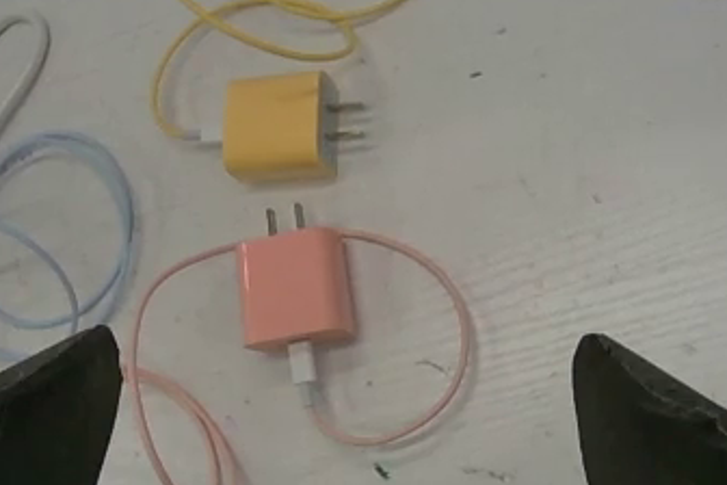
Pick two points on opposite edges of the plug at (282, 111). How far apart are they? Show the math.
Real span ≈ 4.3 cm
Edge pixels: (282, 74), (282, 178)
Span in the image = 178 - 74 = 104 px
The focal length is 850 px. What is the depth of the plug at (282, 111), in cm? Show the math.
Distance = focal length * real span / span in the image = 850 * 4.3 / 104 = 35.1 cm
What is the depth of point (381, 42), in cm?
37.2
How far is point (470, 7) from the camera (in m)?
0.363
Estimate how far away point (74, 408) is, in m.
0.129
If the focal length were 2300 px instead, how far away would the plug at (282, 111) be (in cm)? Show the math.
Distance = focal length * real span / span in the image = 2300 * 4.3 / 104 = 95.1 cm
